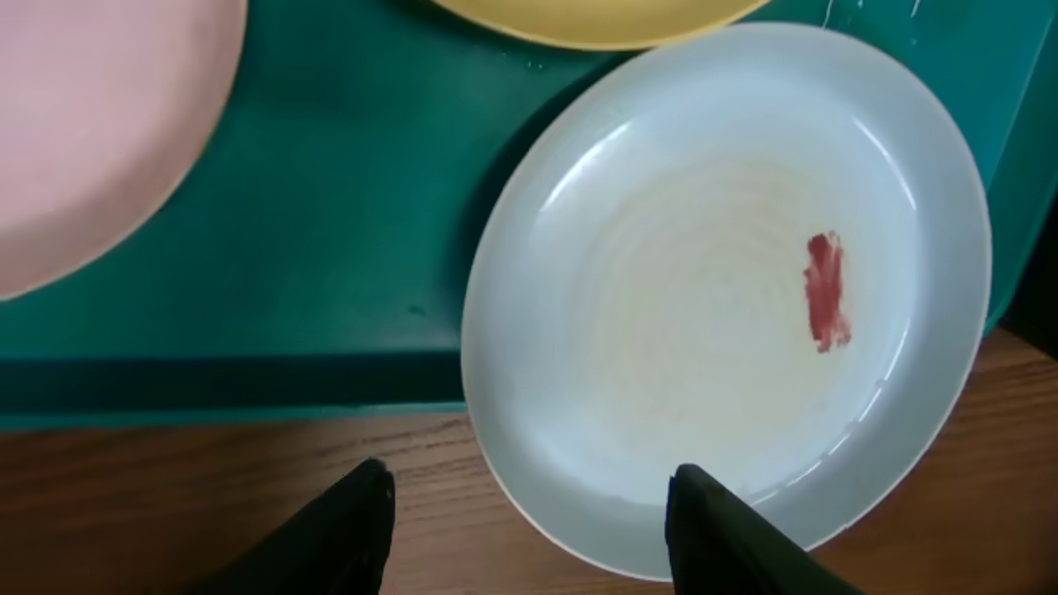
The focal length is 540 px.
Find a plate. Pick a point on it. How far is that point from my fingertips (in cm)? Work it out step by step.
Where the fingertips would meet: pixel (526, 489), depth ~ 9.5 cm
Plate: pixel (729, 290), depth ~ 18.9 cm
Forward = object depth - fingertip depth = 18.9 - 9.5 = 9.4 cm
Right of the fingertips ~ 7.1 cm
Down from the fingertips ~ -3.7 cm
Total distance = sqrt(forward**2 + right**2 + down**2) = sqrt(9.4**2 + 7.1**2 + (-3.7)**2) = 12.3 cm
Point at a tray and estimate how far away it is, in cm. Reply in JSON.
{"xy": [266, 311], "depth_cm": 17.1}
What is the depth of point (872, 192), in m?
0.19
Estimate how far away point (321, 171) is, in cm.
15.9
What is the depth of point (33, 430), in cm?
17.2
